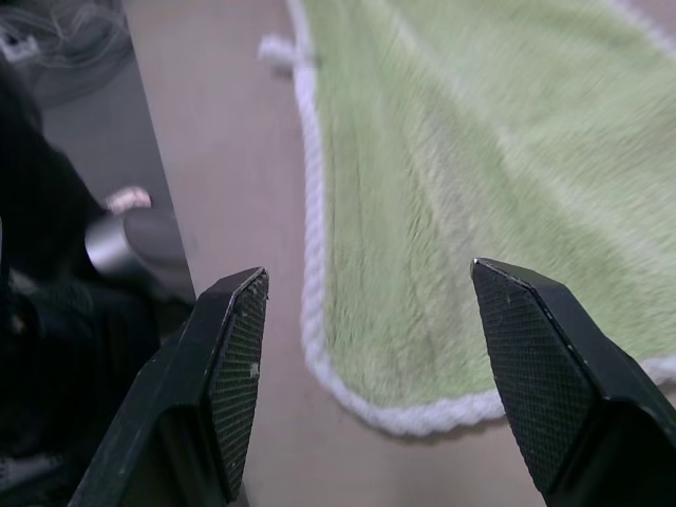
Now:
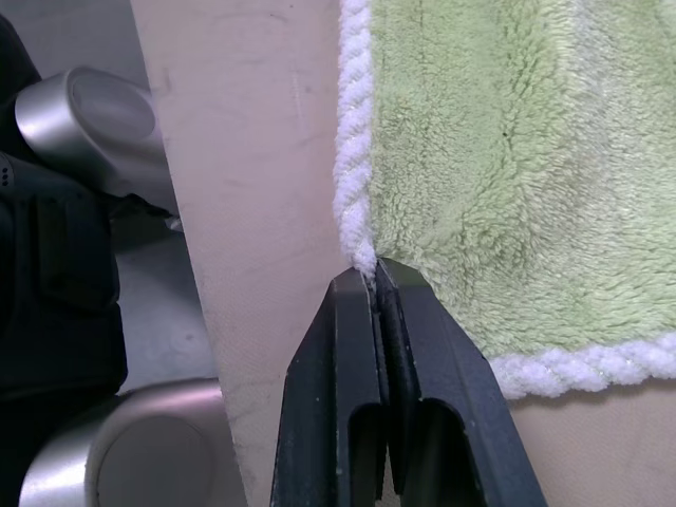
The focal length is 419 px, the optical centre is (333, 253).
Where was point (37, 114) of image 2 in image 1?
[102, 245]
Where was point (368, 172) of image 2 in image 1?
[322, 296]
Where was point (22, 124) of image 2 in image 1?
[91, 252]
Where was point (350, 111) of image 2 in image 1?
[311, 256]
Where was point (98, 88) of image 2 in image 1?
[145, 218]
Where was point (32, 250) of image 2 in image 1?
[106, 355]
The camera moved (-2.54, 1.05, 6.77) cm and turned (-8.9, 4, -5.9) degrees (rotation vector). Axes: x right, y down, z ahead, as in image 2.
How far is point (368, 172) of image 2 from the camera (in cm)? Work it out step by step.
Match in image 1: (322, 296)
Lens distortion: small
With the camera's turn undone = (322, 296) rotated by (8.9, -4, 5.9) degrees = (292, 228)
Disparity in x = 292 − 368 = -76 px
Pixels from centre = 292 − 333 = -41 px
Depth = (focal length × move right − pixels from centre × move ahead) ÷ disparity = (419 × (-2.54) − (-41) × 6.77) ÷ (-76) = (-1064.26 − (-277.57)) ÷ (-76) = -786.69 ÷ (-76) = 10.4 cm
